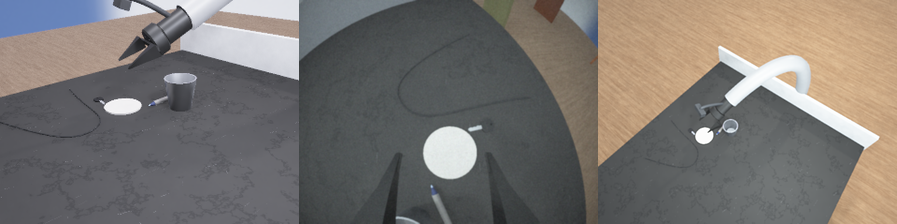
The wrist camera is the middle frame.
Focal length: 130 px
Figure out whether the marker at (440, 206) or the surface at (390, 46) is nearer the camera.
It's the marker at (440, 206).
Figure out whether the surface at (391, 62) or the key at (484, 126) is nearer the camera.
It's the key at (484, 126).
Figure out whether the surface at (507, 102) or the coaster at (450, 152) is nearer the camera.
It's the coaster at (450, 152).
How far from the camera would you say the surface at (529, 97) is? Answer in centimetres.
About 27.9 cm.
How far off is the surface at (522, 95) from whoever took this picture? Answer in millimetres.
The depth is 284 mm.
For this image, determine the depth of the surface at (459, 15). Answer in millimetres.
It's roughly 402 mm from the lens.
